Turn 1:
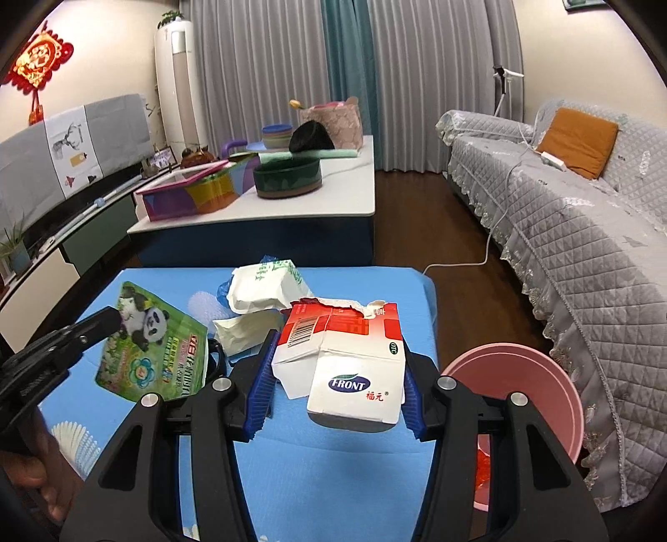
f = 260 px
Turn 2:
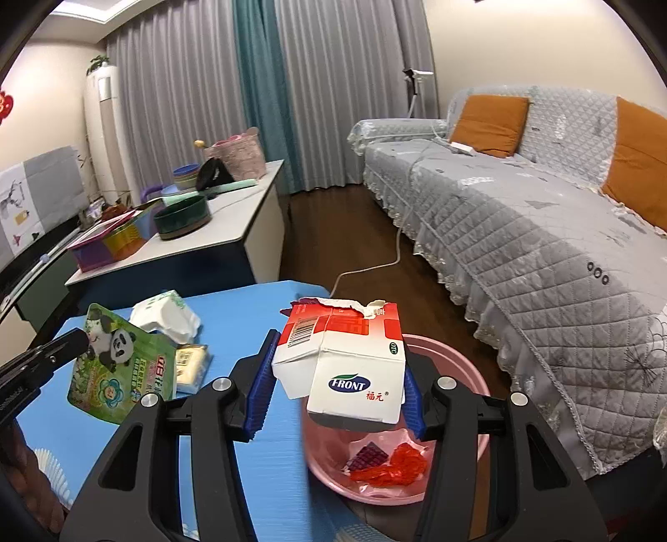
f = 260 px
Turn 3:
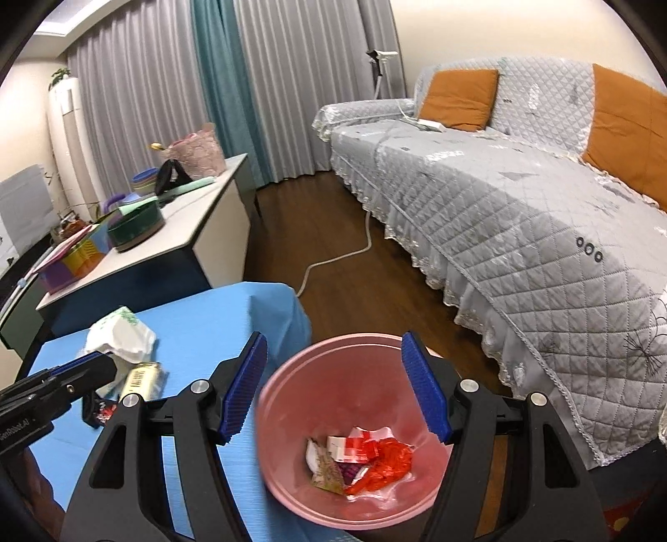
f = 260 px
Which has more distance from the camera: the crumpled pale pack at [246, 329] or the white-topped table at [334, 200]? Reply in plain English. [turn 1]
The white-topped table is deeper.
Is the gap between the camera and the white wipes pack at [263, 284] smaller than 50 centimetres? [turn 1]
Yep.
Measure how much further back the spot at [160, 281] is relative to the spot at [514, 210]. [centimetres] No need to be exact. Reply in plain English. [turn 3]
6 centimetres more distance.
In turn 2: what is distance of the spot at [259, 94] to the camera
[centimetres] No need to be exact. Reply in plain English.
167 centimetres from the camera.
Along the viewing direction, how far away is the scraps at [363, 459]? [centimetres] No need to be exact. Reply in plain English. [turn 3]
That's 39 centimetres.
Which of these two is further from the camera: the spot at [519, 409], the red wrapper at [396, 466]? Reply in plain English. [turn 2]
The red wrapper at [396, 466] sits farther back.
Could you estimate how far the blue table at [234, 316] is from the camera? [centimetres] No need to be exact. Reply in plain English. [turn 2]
The camera is 40 centimetres from the blue table at [234, 316].
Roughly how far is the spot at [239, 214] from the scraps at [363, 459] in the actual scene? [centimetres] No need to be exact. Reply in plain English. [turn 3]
It's about 81 centimetres.
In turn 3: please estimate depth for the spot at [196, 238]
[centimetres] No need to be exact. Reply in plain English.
Depth: 41 centimetres.
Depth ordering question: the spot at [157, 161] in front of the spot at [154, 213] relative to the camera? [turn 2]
Nope.
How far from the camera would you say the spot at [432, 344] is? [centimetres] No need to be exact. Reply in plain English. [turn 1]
30 centimetres from the camera.
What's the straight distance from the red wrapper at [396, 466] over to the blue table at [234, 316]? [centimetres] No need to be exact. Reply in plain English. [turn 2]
Just about 41 centimetres.
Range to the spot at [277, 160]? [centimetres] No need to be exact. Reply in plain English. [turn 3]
Approximately 202 centimetres.
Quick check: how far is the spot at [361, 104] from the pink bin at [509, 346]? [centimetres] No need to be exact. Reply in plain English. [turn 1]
roughly 205 centimetres
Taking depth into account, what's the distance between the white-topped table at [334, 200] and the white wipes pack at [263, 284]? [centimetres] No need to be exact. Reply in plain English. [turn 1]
Just about 22 centimetres.
